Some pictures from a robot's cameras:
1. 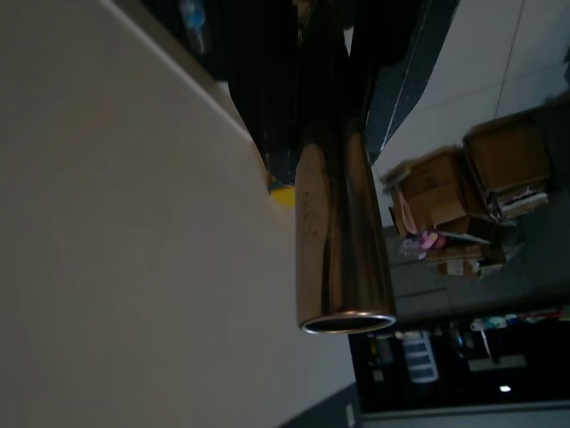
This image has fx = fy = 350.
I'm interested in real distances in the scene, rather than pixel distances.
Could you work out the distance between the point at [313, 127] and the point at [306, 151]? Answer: 0.5 cm.
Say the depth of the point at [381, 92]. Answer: 7.1 cm.
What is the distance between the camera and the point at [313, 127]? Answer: 7.2 cm.
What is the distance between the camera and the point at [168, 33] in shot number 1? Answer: 96.8 cm.
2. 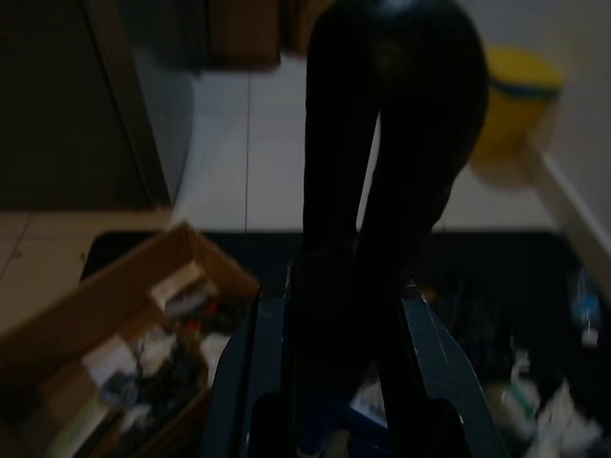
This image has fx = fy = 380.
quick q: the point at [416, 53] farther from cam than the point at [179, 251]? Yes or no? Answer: No.
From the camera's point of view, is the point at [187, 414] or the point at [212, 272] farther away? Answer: The point at [212, 272].
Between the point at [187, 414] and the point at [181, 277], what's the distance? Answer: 34.8 cm.
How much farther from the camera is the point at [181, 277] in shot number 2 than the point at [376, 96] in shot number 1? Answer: 80.4 cm.
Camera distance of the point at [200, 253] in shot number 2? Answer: 84.3 cm.
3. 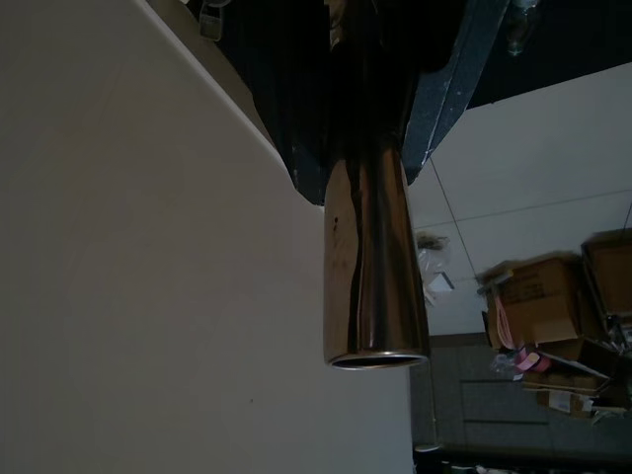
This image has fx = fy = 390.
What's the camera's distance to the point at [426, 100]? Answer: 6.6 cm.
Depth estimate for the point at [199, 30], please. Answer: 86.8 cm.
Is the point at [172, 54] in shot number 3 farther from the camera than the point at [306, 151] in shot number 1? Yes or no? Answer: Yes.
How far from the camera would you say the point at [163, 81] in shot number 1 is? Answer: 90.4 cm.
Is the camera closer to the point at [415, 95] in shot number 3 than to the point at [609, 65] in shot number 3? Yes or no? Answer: Yes.
